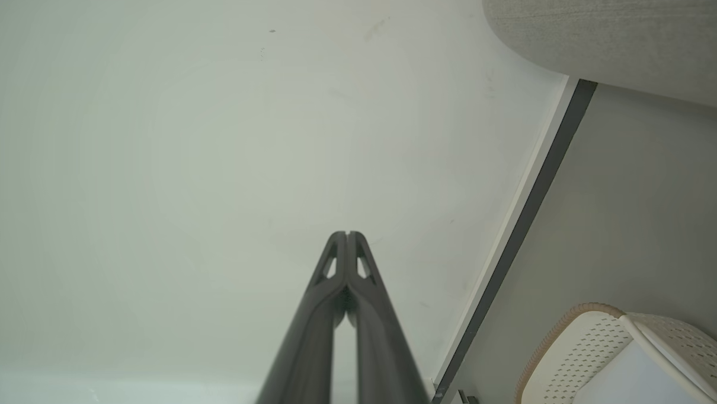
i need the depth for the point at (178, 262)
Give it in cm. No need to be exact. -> About 66cm from the camera.
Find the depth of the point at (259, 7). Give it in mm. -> About 451mm.
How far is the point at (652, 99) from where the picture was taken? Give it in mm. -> Roughly 446mm.
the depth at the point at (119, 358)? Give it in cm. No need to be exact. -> Roughly 79cm.
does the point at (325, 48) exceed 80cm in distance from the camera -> No
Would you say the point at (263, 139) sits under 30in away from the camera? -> Yes
